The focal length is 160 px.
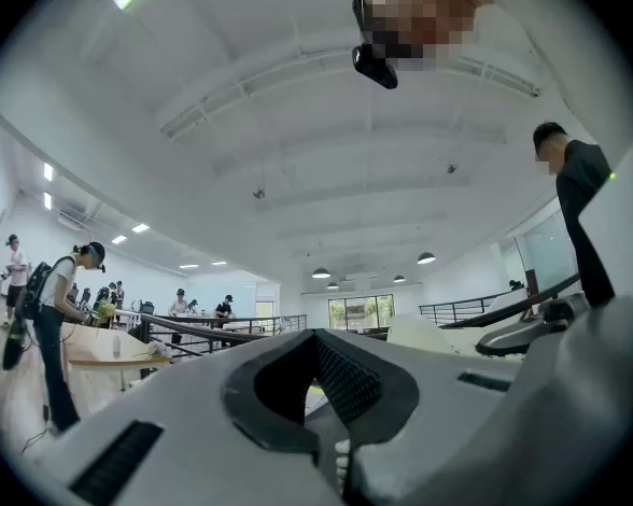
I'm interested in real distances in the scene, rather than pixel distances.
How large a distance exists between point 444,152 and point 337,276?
218.85 inches

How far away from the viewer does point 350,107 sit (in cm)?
178.5

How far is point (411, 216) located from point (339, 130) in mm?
3289

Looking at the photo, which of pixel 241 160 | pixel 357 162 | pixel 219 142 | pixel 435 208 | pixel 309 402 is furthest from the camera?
pixel 435 208

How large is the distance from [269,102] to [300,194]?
1.966 m

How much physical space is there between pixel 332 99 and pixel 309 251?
4.483 meters

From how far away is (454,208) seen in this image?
3808 millimetres

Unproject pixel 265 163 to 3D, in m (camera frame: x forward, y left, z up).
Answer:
(2.553, 0.886, 1.581)

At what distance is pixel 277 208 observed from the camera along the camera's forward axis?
3756 mm

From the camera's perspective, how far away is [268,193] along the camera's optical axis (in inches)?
129.67

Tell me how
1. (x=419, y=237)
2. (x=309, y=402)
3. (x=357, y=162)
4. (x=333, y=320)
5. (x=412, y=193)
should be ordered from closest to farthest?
1. (x=309, y=402)
2. (x=357, y=162)
3. (x=412, y=193)
4. (x=419, y=237)
5. (x=333, y=320)

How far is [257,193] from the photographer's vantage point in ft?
7.481

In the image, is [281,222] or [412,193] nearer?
[412,193]

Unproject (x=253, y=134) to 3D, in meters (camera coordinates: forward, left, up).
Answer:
(2.010, 0.929, 1.789)

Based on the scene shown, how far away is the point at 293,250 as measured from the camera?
5579mm

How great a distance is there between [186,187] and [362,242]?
196.90 inches

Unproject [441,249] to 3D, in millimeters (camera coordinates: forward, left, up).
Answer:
(4960, -4407, 121)

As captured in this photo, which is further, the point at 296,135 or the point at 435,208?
the point at 435,208

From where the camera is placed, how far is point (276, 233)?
475.1cm

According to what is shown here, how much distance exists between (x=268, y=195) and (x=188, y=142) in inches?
73.20

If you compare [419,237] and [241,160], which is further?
[419,237]

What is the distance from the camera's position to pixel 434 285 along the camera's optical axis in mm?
5547

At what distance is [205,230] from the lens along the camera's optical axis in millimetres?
2610
